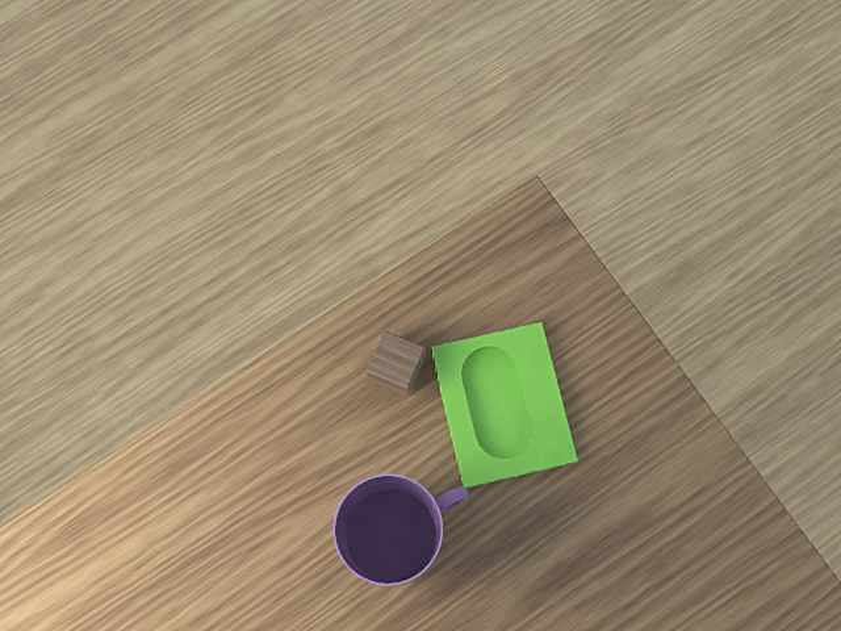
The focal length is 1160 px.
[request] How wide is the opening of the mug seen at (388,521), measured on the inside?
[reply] 8.2 centimeters.
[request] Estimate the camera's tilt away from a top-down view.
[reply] 13 deg.
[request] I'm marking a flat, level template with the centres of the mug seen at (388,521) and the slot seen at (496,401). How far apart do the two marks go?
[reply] 14.7 centimeters.
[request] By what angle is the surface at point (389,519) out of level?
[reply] 0 deg.
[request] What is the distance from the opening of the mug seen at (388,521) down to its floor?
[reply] 10.1 centimeters.
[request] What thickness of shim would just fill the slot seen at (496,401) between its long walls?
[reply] 5.1 centimeters.
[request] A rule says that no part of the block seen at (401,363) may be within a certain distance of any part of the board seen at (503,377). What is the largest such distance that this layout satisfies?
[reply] 0.6 centimeters.
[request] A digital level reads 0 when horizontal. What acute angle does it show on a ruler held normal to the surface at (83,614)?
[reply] 90 deg.
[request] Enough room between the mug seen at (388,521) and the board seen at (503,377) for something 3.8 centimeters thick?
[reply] No.
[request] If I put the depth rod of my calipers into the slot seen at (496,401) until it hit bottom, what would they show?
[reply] 0.9 centimeters.
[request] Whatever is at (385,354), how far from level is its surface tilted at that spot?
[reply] 0 deg.
